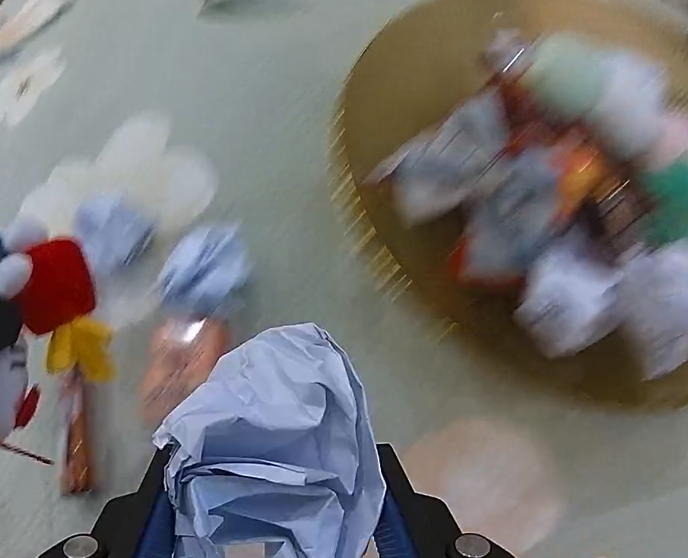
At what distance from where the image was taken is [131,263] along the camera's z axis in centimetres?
29.8

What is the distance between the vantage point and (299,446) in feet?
0.295

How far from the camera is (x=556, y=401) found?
0.729 feet

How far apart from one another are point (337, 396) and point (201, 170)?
0.884 ft

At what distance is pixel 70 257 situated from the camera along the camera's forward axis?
0.480ft

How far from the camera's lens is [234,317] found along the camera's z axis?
268mm

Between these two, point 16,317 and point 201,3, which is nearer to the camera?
point 16,317

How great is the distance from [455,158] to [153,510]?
193 millimetres

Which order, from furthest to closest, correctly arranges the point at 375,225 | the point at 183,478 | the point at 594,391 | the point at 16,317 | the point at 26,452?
1. the point at 26,452
2. the point at 375,225
3. the point at 594,391
4. the point at 16,317
5. the point at 183,478

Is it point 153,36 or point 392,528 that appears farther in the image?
point 153,36

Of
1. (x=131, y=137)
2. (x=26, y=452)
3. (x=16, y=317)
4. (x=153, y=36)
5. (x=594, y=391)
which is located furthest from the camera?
(x=153, y=36)

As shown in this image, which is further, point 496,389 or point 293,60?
point 293,60

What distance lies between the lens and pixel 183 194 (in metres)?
0.316

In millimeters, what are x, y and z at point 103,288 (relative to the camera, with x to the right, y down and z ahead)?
(-165, 3, 294)

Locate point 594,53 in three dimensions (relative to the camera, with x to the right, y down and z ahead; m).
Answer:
(0.138, -0.123, 0.206)

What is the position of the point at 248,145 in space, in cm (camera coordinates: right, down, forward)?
(-6.6, -9.8, 32.5)

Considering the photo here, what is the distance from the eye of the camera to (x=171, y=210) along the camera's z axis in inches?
12.27

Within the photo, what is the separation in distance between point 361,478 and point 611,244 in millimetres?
176

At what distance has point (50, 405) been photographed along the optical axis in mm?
263

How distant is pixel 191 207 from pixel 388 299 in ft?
0.495

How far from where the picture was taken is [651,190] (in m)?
0.203

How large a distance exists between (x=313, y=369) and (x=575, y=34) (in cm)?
30.5

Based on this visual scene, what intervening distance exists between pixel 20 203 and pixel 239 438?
1.288 feet
